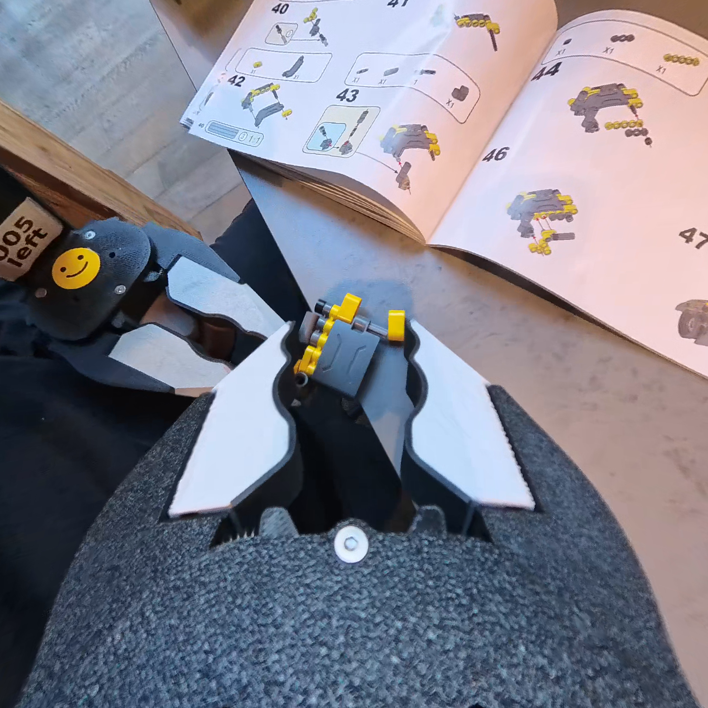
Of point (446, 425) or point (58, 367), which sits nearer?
point (446, 425)

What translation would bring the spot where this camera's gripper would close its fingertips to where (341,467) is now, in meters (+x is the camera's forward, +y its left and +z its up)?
(0.031, 0.007, -0.084)

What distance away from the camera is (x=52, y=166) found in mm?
537

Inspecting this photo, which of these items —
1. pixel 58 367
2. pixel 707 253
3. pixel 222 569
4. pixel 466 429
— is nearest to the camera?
pixel 222 569

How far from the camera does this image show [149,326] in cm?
15.9

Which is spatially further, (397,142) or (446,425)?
(397,142)

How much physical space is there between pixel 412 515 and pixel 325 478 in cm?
6.1

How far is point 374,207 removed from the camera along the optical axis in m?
0.151

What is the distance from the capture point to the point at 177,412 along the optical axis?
0.191m

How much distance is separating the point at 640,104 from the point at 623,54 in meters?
0.025

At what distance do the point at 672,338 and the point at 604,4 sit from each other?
170 millimetres

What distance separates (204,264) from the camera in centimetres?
16.9

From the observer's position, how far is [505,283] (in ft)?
0.481

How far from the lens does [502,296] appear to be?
14.6 centimetres

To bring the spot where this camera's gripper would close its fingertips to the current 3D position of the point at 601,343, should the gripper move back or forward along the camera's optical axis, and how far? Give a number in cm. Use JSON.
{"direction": "back", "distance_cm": 1.8}

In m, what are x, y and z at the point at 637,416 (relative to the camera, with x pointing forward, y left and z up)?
(0.129, -0.123, -0.027)

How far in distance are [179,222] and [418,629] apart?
1.133 m

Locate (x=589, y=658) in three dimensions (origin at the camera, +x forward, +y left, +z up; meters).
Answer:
(0.040, -0.032, -0.041)

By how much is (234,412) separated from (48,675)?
0.170 feet

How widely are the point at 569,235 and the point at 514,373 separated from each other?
6.5 centimetres

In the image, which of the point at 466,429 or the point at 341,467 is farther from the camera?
the point at 341,467

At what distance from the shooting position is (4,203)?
130 millimetres

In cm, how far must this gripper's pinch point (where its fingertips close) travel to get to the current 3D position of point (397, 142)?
8.6

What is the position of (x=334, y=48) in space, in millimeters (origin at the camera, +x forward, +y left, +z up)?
(163, 11, 167)

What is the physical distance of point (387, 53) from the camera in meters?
0.148

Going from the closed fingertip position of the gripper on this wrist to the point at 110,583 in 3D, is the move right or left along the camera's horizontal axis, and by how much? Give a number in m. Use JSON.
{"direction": "left", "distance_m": 0.040}

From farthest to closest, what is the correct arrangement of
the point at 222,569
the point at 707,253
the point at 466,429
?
the point at 707,253 > the point at 466,429 > the point at 222,569
